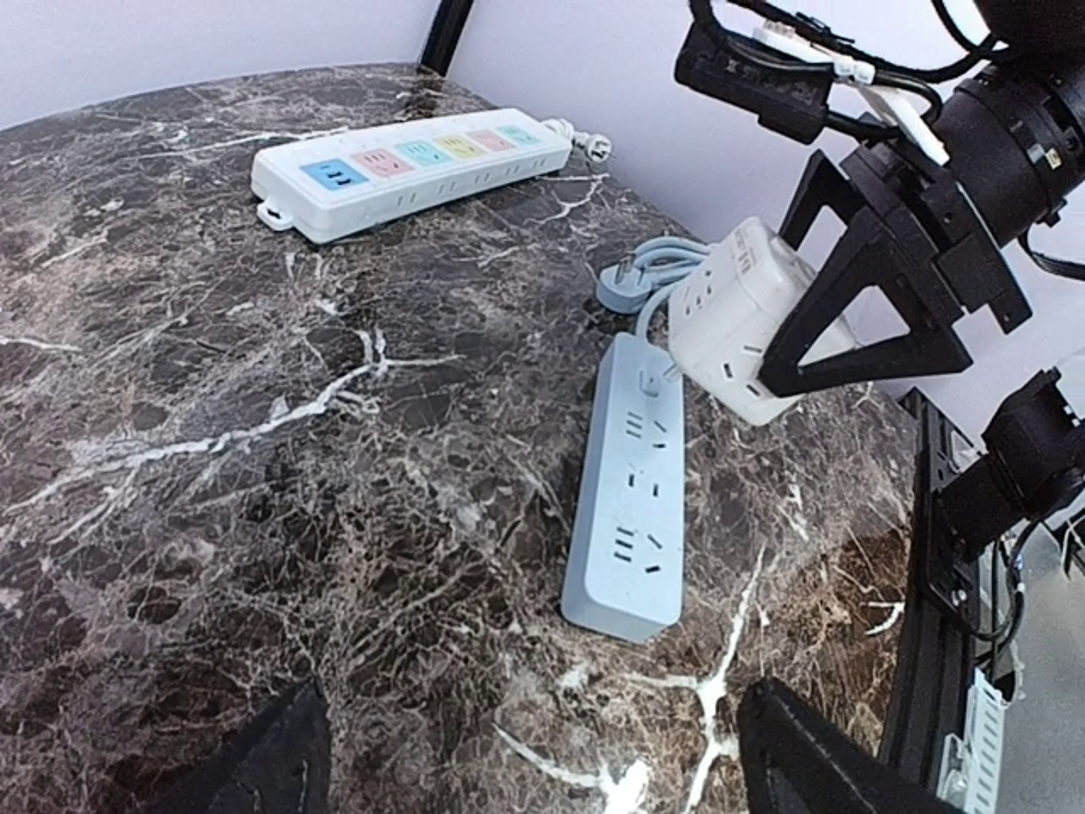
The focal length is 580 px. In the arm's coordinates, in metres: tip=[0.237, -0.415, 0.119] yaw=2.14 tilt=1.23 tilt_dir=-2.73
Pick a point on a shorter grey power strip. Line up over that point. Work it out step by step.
Shorter grey power strip: at (623, 575)
Where the gripper would land: (414, 783)
Offset right in the picture ≈ 0.068 m
Offset up in the picture ≈ 0.081 m
Picture right, in the arm's axes = (cos(yaw), sin(yaw)) = (cos(2.14), sin(2.14)) = (-0.539, 0.842)
Picture up, in the arm's axes = (-sin(yaw), cos(yaw)) = (-0.842, -0.539)
Move = offset right * picture right + offset up * picture up = 0.068 * (-0.539, 0.842) + 0.081 * (-0.842, -0.539) = (-0.105, 0.014) m
Target = tip + move = (0.237, -0.415) + (-0.105, 0.014) = (0.132, -0.401) m
Distance to move = sqrt((-0.105)^2 + 0.014^2) = 0.106 m
Already lined up (within 0.02 m)? 0.106 >= 0.02, so no
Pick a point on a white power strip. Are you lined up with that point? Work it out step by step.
White power strip: at (329, 187)
Where the gripper would land: (414, 783)
Offset right in the picture ≈ -0.100 m
Offset up in the picture ≈ 0.287 m
Picture right, in the arm's axes = (cos(yaw), sin(yaw)) = (cos(2.14), sin(2.14)) = (-0.539, 0.842)
Picture up, in the arm's axes = (-sin(yaw), cos(yaw)) = (-0.842, -0.539)
Move = offset right * picture right + offset up * picture up = -0.100 * (-0.539, 0.842) + 0.287 * (-0.842, -0.539) = (-0.188, -0.239) m
Target = tip + move = (0.237, -0.415) + (-0.188, -0.239) = (0.049, -0.654) m
Distance to move = sqrt((-0.188)^2 + (-0.239)^2) = 0.304 m
Lined up (within 0.02 m)? 0.304 >= 0.02, so no
